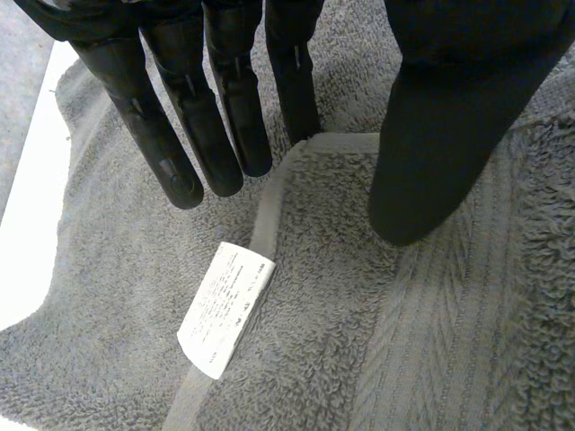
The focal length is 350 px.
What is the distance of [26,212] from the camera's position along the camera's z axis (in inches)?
19.24

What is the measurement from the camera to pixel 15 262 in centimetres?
46.2

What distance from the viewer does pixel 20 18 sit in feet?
2.068

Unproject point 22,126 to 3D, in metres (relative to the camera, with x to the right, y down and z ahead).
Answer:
(-0.447, -0.156, 0.588)

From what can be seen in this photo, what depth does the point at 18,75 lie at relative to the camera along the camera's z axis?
603 mm

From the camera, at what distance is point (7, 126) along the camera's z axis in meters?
0.571

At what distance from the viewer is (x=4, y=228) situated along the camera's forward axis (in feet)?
1.698

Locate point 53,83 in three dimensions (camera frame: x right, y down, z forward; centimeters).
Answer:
(-40.5, -23.4, 60.2)

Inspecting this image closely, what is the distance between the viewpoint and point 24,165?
21.69 inches

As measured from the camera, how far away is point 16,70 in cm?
60.3

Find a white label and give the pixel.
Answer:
(225, 304)
